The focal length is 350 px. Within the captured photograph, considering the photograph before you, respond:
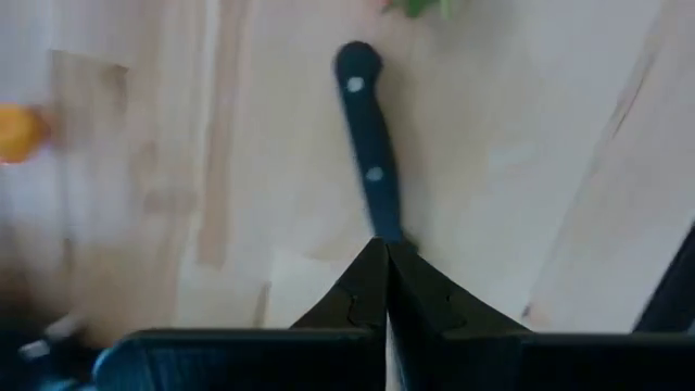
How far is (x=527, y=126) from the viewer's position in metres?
0.154

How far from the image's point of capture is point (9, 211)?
20.5 cm

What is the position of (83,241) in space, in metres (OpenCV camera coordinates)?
(-0.157, 0.025, 0.204)

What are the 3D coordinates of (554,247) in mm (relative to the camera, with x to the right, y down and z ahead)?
(99, 24, 169)

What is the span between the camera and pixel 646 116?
14.7cm

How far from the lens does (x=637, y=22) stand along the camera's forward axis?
13.7 cm

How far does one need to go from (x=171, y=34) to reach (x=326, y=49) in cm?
7.4

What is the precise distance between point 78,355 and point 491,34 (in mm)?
296

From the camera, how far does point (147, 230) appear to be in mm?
196

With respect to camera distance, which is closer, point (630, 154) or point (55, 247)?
point (630, 154)

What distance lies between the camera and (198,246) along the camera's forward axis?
0.195m

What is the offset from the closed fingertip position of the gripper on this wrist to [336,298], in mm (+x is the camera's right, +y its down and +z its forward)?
(-13, 0, -41)

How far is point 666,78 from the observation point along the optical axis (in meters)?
0.142

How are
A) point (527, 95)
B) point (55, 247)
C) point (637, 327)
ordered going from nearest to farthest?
1. point (527, 95)
2. point (637, 327)
3. point (55, 247)

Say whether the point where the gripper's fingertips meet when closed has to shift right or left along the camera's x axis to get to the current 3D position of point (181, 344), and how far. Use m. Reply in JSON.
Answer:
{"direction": "left", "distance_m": 0.027}

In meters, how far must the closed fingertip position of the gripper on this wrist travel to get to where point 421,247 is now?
0.074

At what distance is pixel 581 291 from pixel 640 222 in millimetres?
42

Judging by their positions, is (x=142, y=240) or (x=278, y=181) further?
(x=142, y=240)

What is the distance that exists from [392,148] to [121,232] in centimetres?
16.0

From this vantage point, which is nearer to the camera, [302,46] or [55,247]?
[302,46]

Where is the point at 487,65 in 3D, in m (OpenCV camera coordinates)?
(0.059, -0.057, 0.149)

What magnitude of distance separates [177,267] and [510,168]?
0.609ft

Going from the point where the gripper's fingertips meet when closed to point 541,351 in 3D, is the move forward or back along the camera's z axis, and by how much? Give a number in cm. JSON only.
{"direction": "back", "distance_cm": 7.5}

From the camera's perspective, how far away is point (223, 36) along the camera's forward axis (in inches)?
6.30

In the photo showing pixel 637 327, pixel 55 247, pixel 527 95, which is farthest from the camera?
pixel 55 247

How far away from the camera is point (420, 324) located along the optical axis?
0.066 metres
